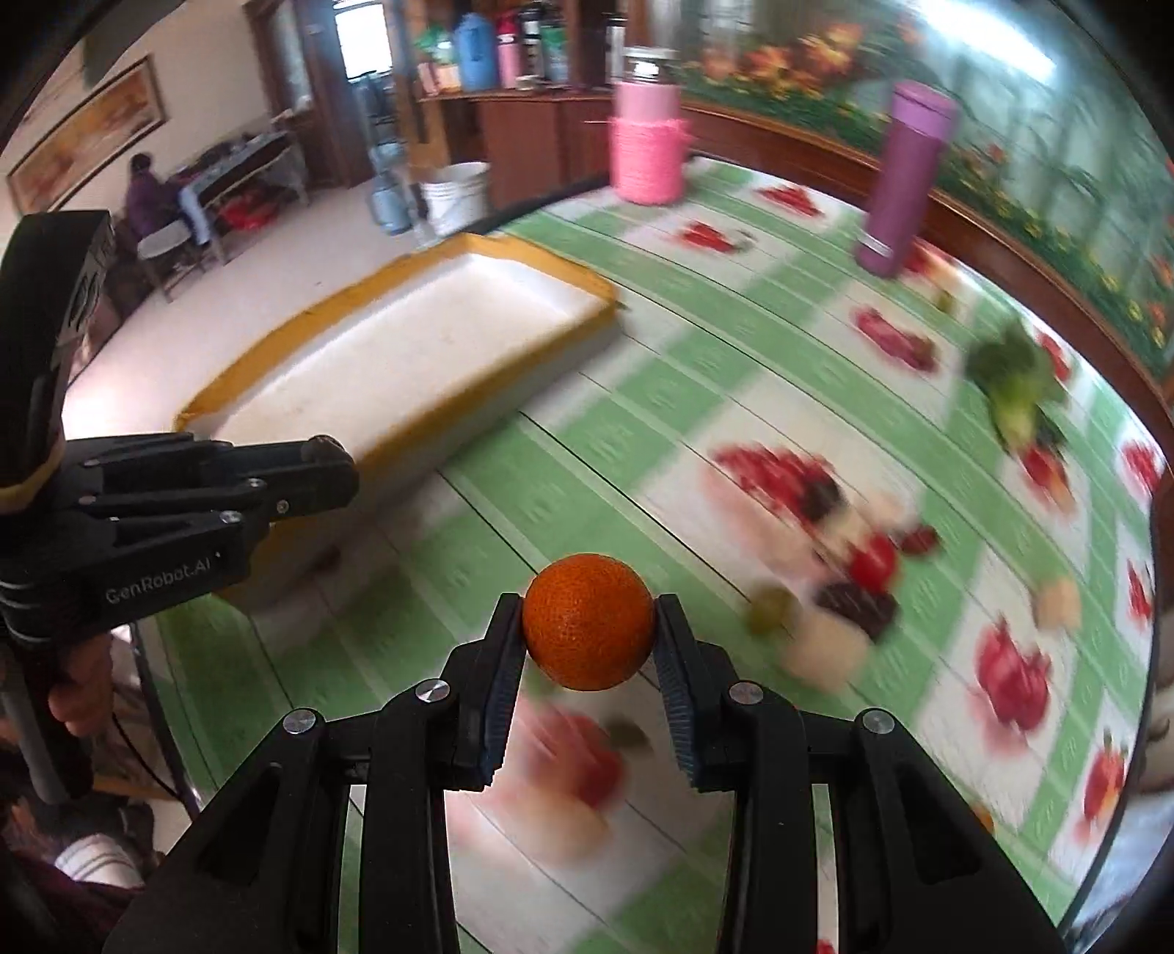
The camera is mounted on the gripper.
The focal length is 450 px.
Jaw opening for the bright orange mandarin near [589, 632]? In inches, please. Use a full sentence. To fit around the bright orange mandarin near [589, 632], the fingers should spread 1.3 in.
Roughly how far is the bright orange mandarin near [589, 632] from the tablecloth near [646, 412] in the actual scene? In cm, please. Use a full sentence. The Euclidean distance from the bright orange mandarin near [589, 632] to the tablecloth near [646, 412] measures 18.1 cm.
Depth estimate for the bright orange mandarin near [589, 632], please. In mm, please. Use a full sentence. The bright orange mandarin near [589, 632] appears at a camera distance of 101 mm.
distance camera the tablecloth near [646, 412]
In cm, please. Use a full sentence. The depth of the tablecloth near [646, 412] is 26.0 cm.
